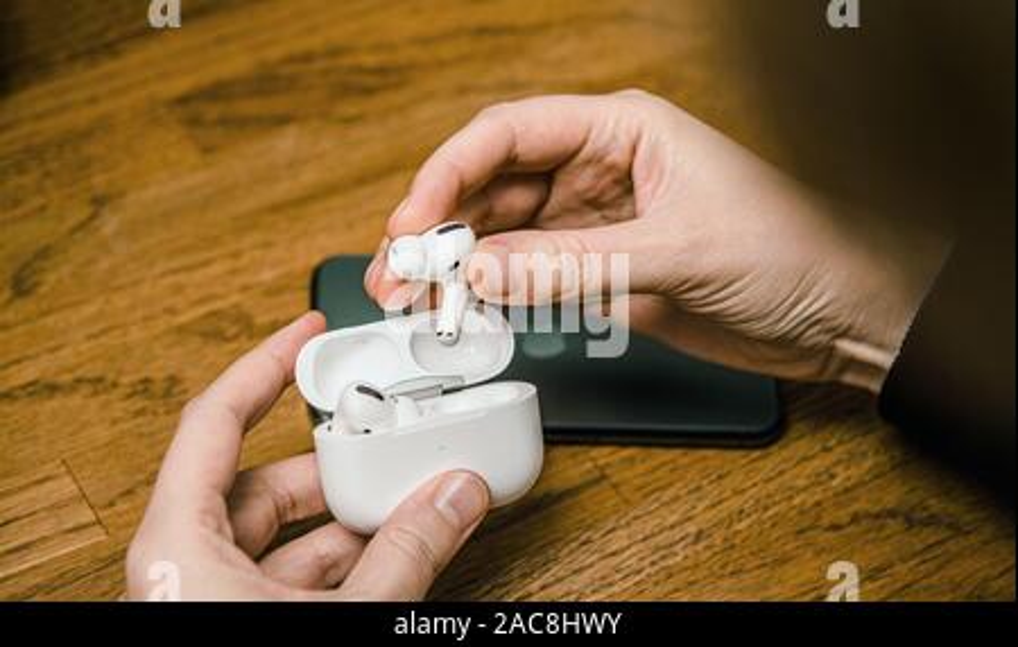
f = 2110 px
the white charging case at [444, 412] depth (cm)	56.3
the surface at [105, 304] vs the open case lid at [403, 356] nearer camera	open case lid at [403, 356]
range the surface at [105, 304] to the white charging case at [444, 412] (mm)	162
